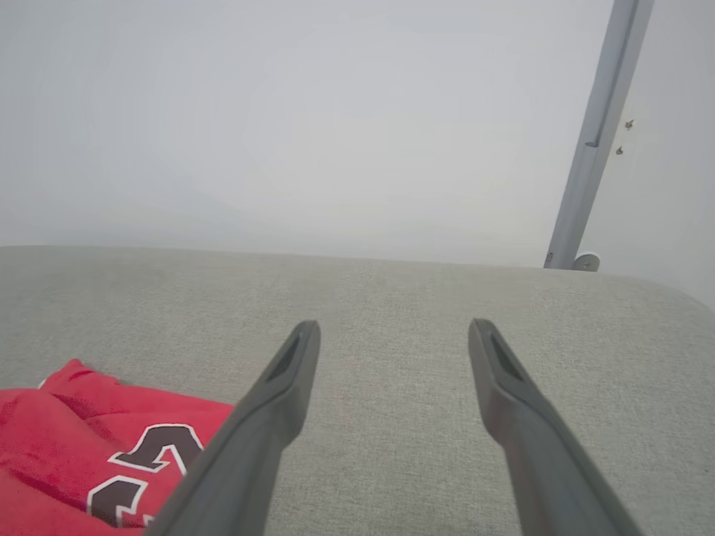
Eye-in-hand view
the shirt near 45,447 camera depth	8.9 inches
the point at 713,329 z-depth	13.9 inches
straight-line distance the shirt near 45,447 to the point at 520,214	23.7 inches
